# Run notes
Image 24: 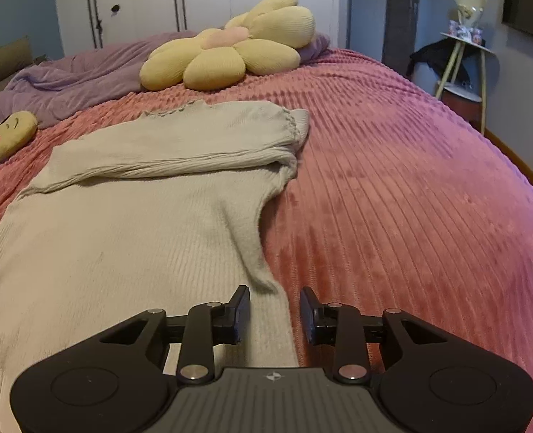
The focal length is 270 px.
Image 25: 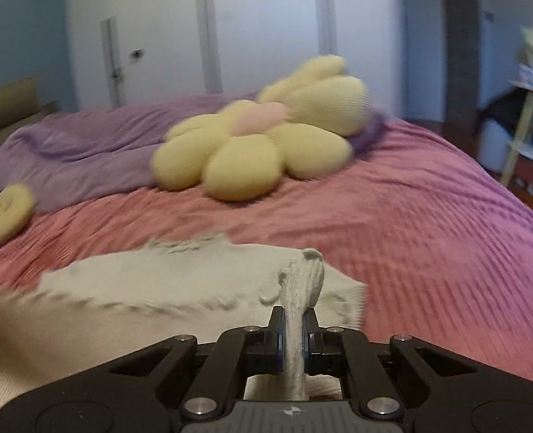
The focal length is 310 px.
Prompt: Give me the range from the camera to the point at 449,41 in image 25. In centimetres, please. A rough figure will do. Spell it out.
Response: Two hundred seventy centimetres

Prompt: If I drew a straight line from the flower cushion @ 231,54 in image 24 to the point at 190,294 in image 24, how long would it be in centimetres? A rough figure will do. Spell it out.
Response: Sixty-two centimetres

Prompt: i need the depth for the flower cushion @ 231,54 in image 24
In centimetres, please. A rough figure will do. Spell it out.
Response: Fifty-nine centimetres

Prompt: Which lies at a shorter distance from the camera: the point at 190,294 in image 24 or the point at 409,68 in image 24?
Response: The point at 190,294 in image 24

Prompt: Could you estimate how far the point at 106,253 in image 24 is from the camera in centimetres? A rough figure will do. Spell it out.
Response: Nineteen centimetres

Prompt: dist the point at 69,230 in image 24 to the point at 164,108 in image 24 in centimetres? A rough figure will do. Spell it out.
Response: Thirty-four centimetres

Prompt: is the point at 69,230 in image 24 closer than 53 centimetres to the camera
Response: Yes

